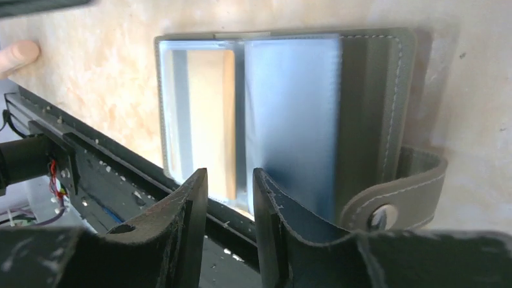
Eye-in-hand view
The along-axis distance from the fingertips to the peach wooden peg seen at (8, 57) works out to 0.259 m.
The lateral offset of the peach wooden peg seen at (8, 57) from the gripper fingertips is 0.323 m left.
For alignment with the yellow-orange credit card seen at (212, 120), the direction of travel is left.
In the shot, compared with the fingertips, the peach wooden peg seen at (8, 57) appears higher.
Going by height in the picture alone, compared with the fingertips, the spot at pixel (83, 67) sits higher.
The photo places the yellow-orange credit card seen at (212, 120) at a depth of 0.161 m.
